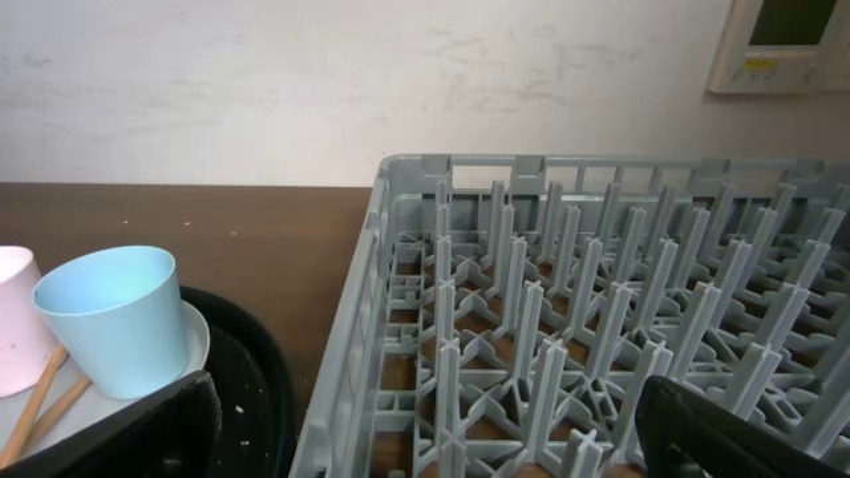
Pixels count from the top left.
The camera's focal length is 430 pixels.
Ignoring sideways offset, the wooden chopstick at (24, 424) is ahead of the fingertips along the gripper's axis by 10.6 cm.
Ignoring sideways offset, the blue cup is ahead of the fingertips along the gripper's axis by 13.3 cm.
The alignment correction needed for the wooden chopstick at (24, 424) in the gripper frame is 22.9 cm to the left and 12.9 cm down.
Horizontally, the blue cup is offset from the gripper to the left.
